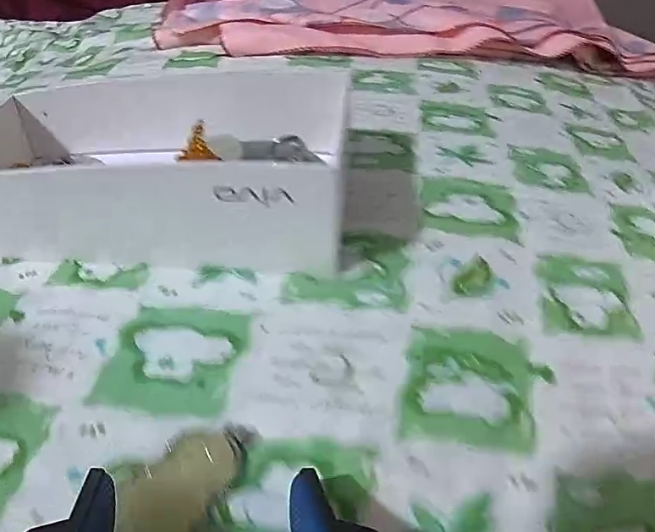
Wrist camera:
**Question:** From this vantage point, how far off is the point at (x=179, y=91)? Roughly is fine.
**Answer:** Approx. 0.24 meters.

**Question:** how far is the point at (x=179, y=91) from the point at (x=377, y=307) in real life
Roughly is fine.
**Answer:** Approx. 0.15 meters.

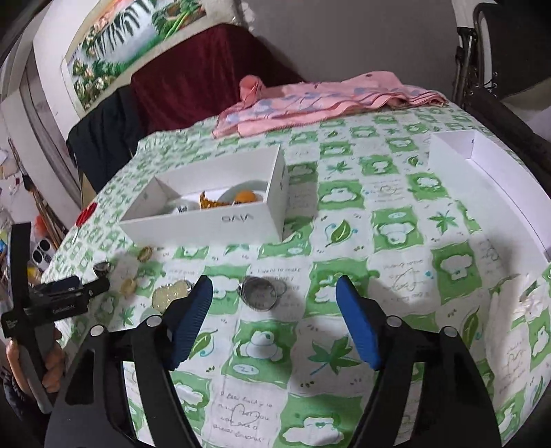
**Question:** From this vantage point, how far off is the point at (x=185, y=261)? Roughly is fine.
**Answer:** Approx. 0.19 meters.

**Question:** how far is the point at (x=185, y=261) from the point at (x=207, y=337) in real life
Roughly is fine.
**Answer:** Approx. 0.08 meters.

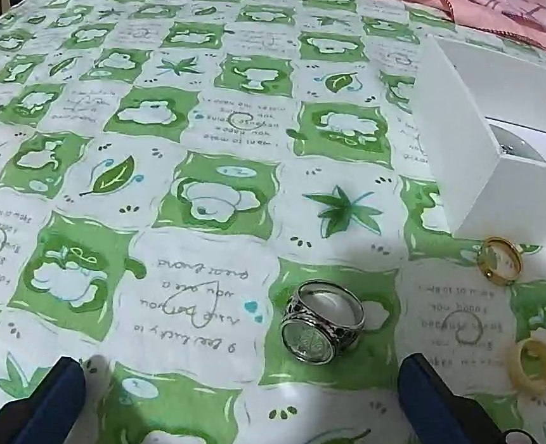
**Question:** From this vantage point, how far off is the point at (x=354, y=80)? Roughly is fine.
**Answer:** Approx. 0.21 meters.

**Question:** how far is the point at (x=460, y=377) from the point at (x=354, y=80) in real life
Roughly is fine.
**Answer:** Approx. 0.17 meters.

